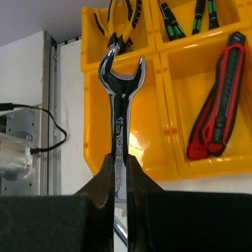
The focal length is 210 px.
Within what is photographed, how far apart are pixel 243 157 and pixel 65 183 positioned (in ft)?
0.93

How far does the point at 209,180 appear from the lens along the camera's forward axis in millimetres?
296

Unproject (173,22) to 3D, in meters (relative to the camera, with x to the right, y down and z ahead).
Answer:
(0.084, -0.184, 0.366)

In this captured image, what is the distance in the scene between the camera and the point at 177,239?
0.098 ft

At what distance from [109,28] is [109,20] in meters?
0.01

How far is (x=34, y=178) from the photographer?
0.37 m

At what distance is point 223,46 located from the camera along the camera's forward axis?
27.6cm

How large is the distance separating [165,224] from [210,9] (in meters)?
0.39

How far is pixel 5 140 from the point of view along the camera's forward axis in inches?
13.23

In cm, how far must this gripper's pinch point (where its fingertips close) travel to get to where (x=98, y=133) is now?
16.8

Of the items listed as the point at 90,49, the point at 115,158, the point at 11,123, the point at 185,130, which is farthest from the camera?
the point at 11,123

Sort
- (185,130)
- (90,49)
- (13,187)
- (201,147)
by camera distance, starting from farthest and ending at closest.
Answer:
1. (13,187)
2. (90,49)
3. (185,130)
4. (201,147)

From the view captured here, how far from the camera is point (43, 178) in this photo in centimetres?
37.5

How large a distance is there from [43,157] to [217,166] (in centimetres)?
30.0

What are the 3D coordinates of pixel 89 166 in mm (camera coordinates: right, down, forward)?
(-50, 56, 287)

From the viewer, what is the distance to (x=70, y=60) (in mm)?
445

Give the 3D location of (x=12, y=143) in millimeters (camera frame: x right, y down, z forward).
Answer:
(-193, 31, 347)

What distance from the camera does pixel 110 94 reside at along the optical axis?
0.12 m

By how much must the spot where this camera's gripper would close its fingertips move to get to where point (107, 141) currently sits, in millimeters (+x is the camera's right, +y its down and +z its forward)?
(-26, 2, 189)

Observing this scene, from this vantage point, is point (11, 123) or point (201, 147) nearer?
point (201, 147)

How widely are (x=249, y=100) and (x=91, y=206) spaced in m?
0.29

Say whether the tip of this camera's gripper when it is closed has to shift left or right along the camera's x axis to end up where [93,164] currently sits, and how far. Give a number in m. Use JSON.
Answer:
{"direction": "left", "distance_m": 0.041}

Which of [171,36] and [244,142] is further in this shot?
[171,36]

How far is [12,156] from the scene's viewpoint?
0.34m

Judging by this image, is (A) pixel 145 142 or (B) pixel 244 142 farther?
(A) pixel 145 142

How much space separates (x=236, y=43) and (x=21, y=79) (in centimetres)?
42.6

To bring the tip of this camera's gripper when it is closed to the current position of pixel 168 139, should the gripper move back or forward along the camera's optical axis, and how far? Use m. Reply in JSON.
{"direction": "forward", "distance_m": 0.104}
